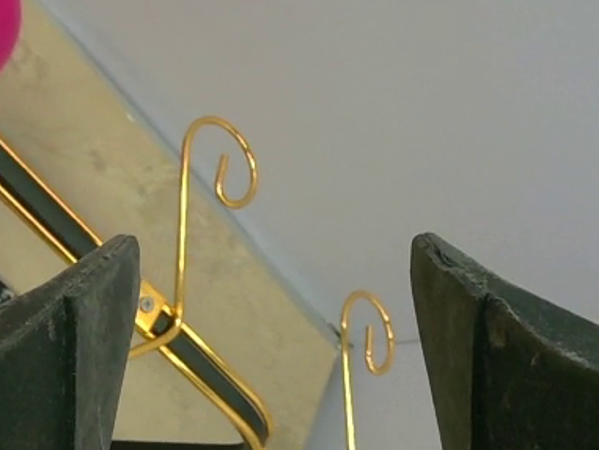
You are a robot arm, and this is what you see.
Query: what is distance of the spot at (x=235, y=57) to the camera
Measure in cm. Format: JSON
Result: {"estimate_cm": 58.3}
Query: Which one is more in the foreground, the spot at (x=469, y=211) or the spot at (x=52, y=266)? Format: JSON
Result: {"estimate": "spot at (x=52, y=266)"}
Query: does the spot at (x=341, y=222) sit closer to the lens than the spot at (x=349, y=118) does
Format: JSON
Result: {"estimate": false}
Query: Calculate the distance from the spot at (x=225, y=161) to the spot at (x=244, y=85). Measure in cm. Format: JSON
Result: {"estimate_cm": 10.1}
